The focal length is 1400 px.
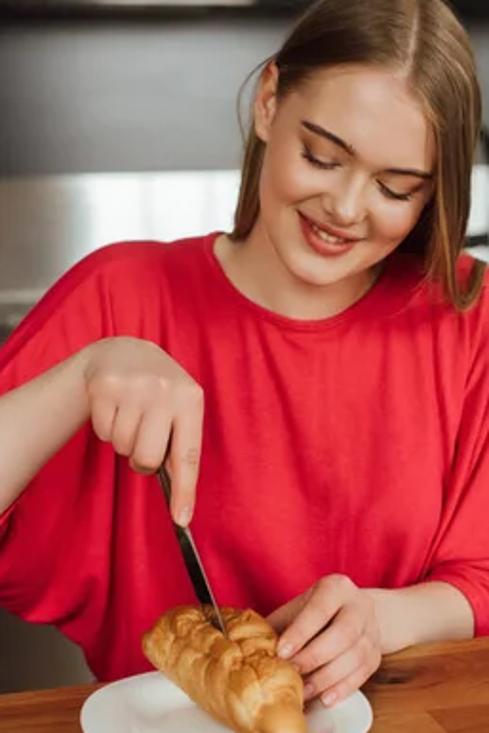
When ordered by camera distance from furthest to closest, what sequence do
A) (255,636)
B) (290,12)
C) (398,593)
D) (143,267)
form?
1. (290,12)
2. (143,267)
3. (398,593)
4. (255,636)

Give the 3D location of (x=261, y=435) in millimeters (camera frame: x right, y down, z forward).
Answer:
(18, 73, 1482)

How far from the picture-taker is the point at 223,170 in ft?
11.7

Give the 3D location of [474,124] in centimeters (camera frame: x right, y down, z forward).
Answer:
(23, -24, 137)

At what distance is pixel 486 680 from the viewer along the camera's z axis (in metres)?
1.08

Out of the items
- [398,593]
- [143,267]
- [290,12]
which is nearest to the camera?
[398,593]

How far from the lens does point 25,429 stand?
3.89 feet

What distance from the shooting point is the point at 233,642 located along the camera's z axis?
1.02 meters

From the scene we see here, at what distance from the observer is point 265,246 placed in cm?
153

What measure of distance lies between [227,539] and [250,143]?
434 mm

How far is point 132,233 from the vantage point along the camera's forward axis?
11.5 feet

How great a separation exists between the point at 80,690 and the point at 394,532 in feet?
1.63

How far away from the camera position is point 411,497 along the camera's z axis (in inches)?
58.3

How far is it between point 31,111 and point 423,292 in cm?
209

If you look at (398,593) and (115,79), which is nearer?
(398,593)

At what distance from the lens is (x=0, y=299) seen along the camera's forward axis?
3.47 metres

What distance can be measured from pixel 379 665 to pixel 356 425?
427 mm

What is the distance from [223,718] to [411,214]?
0.58 meters

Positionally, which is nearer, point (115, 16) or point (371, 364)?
point (371, 364)

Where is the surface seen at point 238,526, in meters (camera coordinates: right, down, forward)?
(-0.01, 0.17, 1.45)

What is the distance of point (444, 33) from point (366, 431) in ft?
1.40

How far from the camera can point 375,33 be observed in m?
1.34

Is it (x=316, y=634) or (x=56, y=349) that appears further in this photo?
(x=56, y=349)
